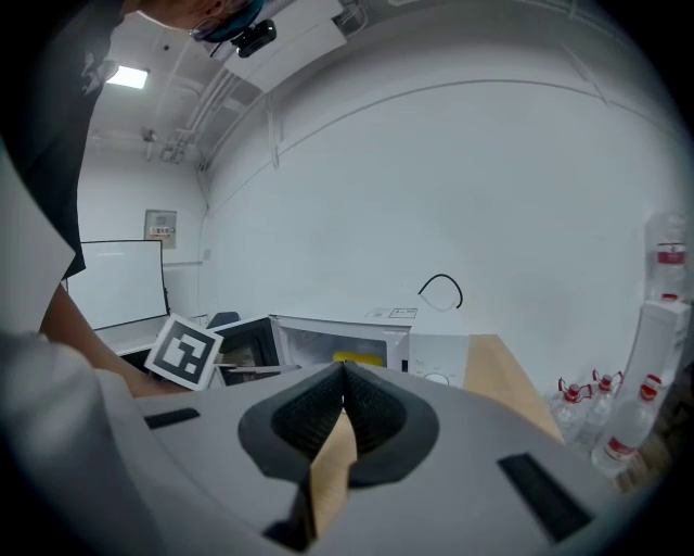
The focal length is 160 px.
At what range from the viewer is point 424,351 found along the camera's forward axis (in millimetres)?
191

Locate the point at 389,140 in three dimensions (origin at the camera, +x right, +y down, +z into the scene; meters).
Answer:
(0.230, -0.737, 0.706)

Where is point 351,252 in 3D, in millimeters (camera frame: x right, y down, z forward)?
(28, -140, 868)

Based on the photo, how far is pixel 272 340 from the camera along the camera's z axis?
36.4 centimetres

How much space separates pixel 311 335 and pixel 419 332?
0.402 m

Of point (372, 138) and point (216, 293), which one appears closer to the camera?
point (372, 138)

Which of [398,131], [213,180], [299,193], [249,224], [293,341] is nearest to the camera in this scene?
[293,341]

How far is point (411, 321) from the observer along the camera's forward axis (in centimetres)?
23.9

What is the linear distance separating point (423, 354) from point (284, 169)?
1.389 meters

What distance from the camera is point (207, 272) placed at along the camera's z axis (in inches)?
74.62

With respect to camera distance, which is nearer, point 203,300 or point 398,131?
point 398,131

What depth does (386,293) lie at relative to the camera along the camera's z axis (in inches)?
31.46

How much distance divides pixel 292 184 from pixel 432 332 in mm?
1225

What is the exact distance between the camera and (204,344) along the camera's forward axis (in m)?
0.125

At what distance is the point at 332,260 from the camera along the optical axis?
928 millimetres

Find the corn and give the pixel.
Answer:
(354,356)

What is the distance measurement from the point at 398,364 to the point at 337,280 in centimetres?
70.8

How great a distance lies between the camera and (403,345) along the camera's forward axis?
0.764 ft
